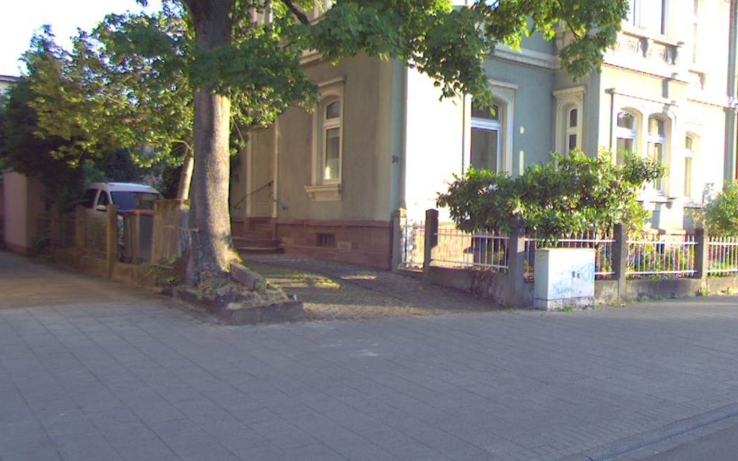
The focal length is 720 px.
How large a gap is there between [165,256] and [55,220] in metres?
9.14

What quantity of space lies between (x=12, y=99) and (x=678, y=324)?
58.3 feet

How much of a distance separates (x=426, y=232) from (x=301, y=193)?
5.35 meters

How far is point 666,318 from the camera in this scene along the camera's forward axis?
417 inches

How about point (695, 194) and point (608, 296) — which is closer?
point (608, 296)

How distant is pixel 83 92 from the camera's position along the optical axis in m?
12.6

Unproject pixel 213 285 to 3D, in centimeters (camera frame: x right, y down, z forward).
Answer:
(-203, 69, 972)

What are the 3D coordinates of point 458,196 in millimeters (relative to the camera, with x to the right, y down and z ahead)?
(1604, -579, 12571)

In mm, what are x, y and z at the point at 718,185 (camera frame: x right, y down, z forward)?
(10441, -1297, 20487)

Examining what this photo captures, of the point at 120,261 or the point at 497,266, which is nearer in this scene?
the point at 497,266

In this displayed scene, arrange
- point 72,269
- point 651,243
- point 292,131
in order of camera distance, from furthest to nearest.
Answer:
point 292,131
point 72,269
point 651,243

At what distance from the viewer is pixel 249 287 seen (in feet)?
31.1

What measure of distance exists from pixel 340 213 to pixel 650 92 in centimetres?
781

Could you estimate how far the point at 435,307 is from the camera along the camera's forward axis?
425 inches

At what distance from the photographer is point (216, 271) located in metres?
10.1

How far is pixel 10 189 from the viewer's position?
82.8 feet

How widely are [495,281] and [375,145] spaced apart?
4.52 m

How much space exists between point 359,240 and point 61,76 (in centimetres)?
635

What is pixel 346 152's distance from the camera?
16.0 metres

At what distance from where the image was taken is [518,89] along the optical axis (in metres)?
16.1

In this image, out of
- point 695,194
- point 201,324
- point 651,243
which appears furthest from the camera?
point 695,194

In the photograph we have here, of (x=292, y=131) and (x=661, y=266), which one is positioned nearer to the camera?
(x=661, y=266)

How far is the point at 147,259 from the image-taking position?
13741 millimetres
